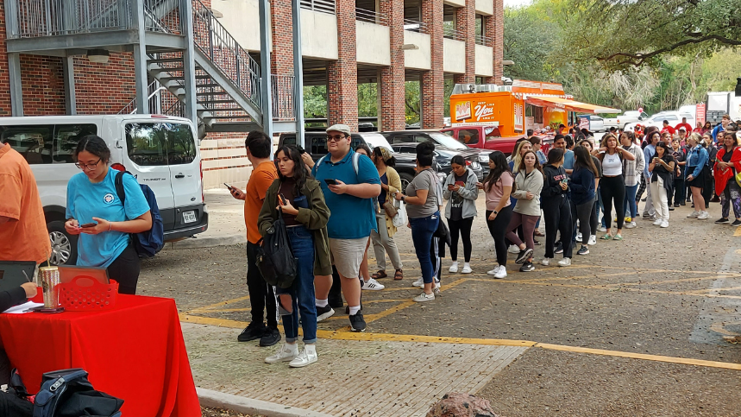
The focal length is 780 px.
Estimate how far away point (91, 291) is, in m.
4.348
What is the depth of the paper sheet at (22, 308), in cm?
452.0
